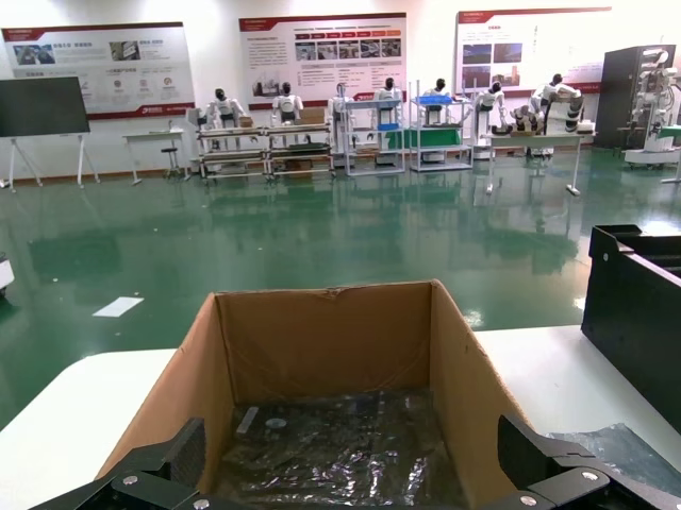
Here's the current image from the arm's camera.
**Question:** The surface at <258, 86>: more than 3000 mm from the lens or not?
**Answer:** yes

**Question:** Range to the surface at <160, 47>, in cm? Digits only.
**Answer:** 595.3

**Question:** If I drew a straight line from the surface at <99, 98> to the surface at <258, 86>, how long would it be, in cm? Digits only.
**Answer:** 231.8

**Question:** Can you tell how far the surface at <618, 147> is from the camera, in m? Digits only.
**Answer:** 6.187

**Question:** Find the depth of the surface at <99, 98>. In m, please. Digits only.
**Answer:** 6.072

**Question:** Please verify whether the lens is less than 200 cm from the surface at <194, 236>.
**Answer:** no

